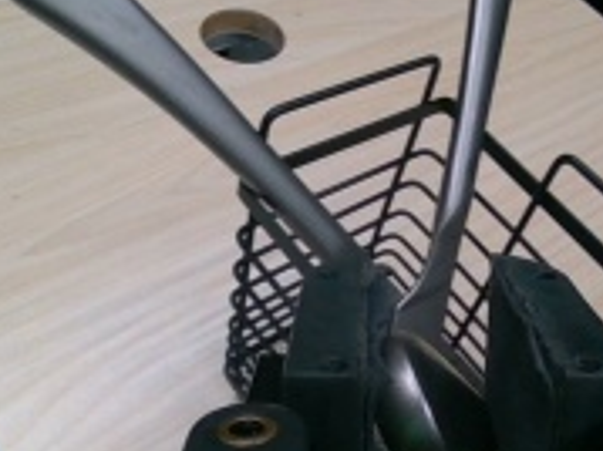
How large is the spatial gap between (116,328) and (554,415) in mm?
264

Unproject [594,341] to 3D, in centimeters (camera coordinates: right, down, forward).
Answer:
(3.3, 1.3, 7.9)

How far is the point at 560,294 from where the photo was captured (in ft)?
0.30

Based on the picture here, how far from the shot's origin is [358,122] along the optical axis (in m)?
0.41

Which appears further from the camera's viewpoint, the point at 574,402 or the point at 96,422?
the point at 96,422

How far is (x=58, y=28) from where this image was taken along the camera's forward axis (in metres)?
0.17

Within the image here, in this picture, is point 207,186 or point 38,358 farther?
point 207,186

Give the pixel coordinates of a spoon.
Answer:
(436, 385)

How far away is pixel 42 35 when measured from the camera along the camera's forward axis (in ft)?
1.39

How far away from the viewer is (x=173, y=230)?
0.35m

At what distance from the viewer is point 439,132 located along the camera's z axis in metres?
0.41

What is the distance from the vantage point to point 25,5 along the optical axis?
0.546ft

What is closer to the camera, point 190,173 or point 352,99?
point 190,173

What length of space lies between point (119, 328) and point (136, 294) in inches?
0.71

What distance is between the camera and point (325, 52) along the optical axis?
0.45 meters

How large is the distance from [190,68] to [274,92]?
24.2 centimetres

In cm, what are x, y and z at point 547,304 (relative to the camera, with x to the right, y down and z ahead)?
(3.1, 1.0, 8.8)

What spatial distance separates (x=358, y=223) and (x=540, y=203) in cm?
16.0
